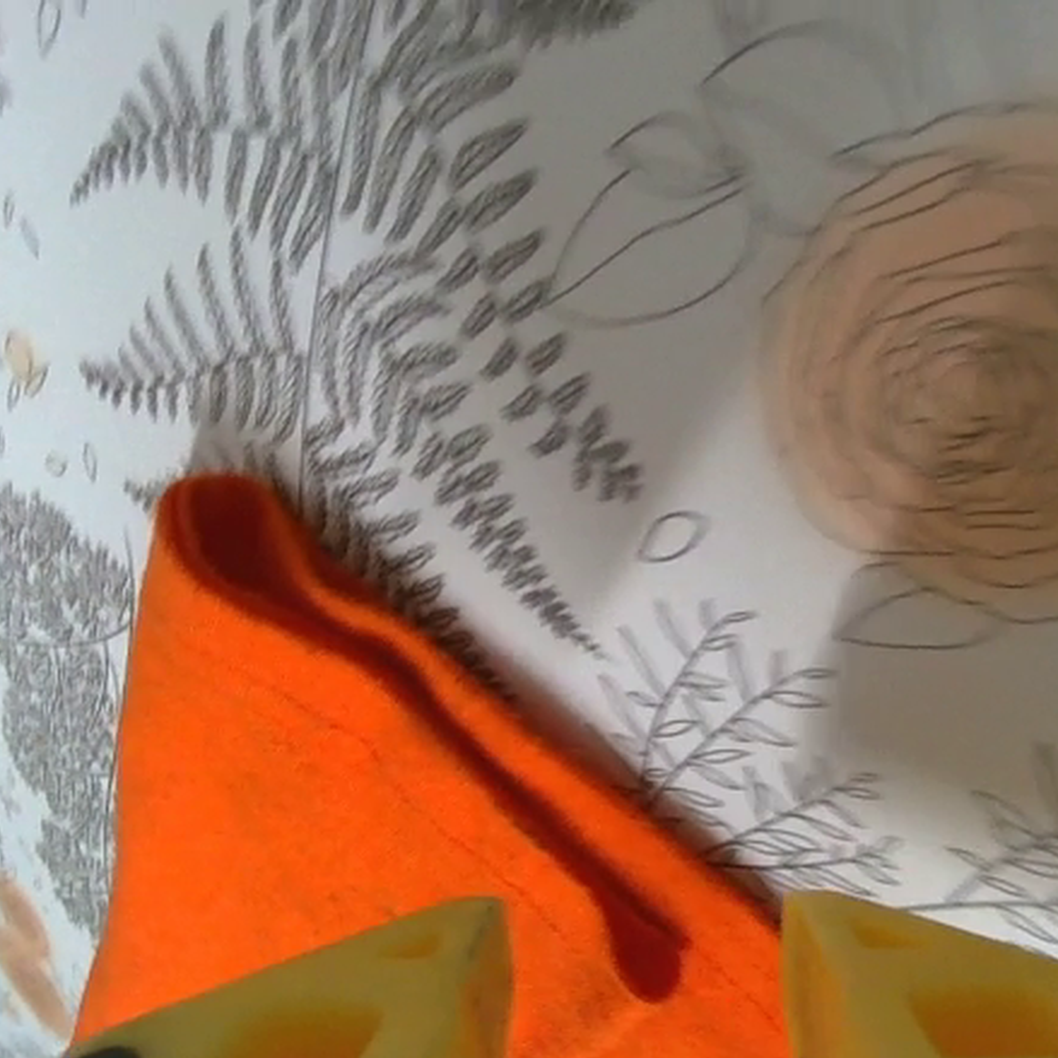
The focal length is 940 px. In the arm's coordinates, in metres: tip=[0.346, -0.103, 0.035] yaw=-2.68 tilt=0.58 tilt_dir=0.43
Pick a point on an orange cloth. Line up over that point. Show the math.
Orange cloth: at (319, 772)
Spot straight below the gripper: (753, 811)
Error right in the image ≈ -0.067 m
Error up in the image ≈ -0.013 m (measured in the arm's xy plane; from this camera angle, the point appears above the landing spot)
Image right, in the arm's axes = (cos(yaw), sin(yaw)) = (cos(-2.68), sin(-2.68)) = (-0.895, -0.445)
Image up, in the arm's axes = (-sin(yaw), cos(yaw)) = (0.445, -0.895)
Move = error right × image right + error up × image up = -0.067 × (-0.895, -0.445) + (-0.013) × (0.445, -0.895) = (0.054, 0.041) m
Target = tip + move = (0.346, -0.103) + (0.054, 0.041) = (0.400, -0.062) m
Length of the move = √(0.054² + 0.041²) = 0.068 m
Lined up already (within 0.02 m)? 0.068 ≥ 0.02, so no
